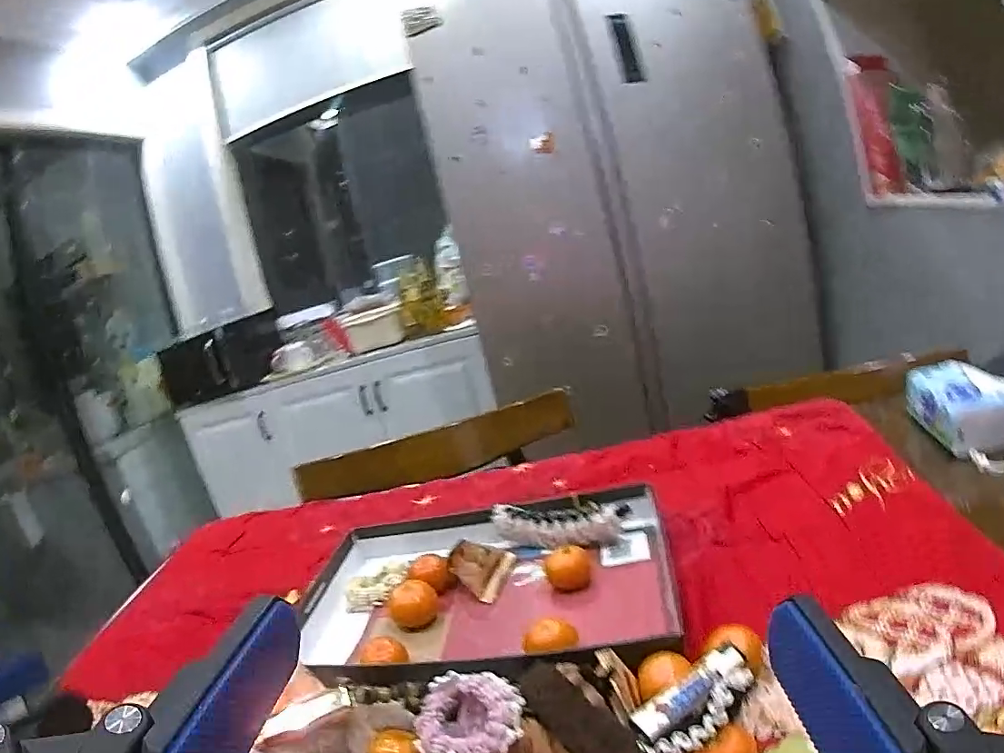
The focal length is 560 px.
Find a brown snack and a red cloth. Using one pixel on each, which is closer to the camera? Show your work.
Brown snack: pixel (481, 567), depth ≈ 46.7 cm
Red cloth: pixel (749, 490), depth ≈ 52.3 cm
Depths: 46.7 < 52.3
Answer: brown snack
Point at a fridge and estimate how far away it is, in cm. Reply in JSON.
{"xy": [602, 108], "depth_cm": 118.7}
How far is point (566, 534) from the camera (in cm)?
49.1
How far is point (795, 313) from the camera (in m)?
1.335
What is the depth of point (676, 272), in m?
1.322
